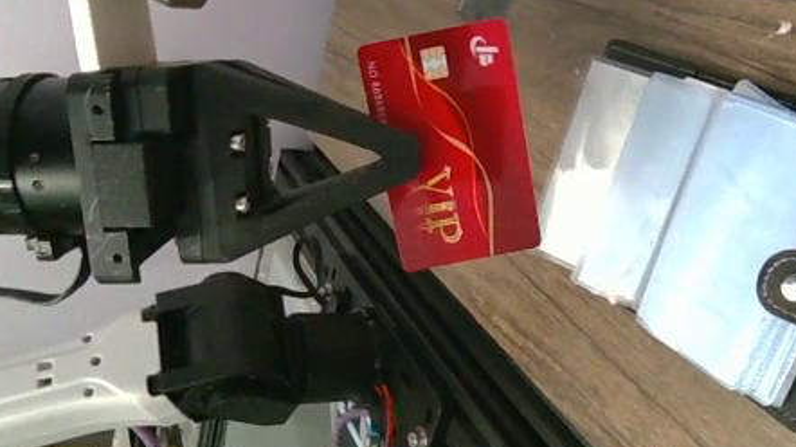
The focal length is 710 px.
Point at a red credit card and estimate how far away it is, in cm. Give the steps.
Position in the image: (443, 85)
Endpoints: (430, 33), (477, 258)
Size in the image = sqrt((477 - 430)^2 + (258 - 33)^2) = 230 px
Actual size ≈ 8.4 cm
Distance = focal length * actual size / size in the image = 710 * 8.4 / 230 = 25.9 cm
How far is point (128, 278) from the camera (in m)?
0.22
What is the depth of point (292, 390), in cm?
44.6
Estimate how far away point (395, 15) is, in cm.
52.1
